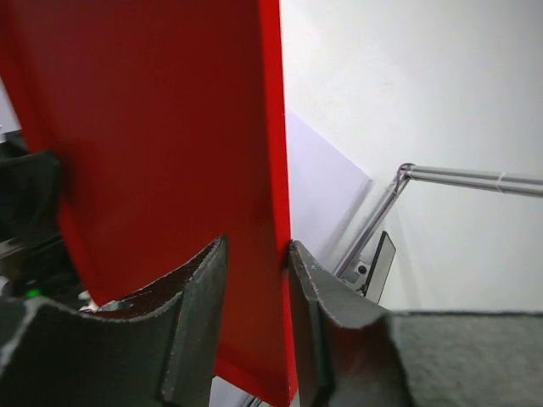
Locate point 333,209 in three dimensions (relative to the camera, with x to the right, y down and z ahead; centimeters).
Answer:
(18.6, 1.2, 98.8)

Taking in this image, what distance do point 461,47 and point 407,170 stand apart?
510 mm

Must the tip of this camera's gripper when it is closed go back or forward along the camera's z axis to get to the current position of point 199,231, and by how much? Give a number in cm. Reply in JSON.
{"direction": "forward", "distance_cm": 3.1}

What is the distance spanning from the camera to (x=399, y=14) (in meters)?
0.95

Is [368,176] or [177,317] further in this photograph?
[368,176]

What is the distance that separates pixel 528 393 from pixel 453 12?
1280 mm

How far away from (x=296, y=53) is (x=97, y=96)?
782mm

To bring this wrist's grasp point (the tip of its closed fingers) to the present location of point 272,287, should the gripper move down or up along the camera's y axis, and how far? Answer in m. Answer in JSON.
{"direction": "down", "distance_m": 0.022}

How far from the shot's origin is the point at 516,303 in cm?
141.9

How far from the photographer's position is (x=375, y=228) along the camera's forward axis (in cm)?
92.0

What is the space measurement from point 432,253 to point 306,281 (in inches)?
48.54

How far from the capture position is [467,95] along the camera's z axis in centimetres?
109.7

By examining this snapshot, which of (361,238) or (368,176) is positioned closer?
(361,238)

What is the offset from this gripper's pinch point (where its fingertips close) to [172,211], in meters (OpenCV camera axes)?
(-0.049, -0.014, 0.037)

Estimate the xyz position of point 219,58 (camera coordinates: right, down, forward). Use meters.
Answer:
(-0.020, -0.058, 0.130)

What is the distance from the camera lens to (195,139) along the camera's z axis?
154 millimetres

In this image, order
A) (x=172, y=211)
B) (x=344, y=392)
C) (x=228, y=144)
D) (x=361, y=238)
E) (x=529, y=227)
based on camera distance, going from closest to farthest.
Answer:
(x=344, y=392)
(x=228, y=144)
(x=172, y=211)
(x=361, y=238)
(x=529, y=227)

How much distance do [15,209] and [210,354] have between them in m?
0.20

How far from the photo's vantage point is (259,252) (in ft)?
0.52

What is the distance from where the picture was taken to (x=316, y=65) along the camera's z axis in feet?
2.93

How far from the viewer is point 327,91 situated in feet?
3.00

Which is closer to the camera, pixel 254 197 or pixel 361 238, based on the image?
pixel 254 197

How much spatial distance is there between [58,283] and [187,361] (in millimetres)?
325

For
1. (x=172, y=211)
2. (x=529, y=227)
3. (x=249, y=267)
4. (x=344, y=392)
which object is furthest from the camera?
(x=529, y=227)

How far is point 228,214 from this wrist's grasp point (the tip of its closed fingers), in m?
0.02

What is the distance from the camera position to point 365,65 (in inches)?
37.11

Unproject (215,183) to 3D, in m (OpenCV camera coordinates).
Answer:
(-0.026, -0.011, 0.159)
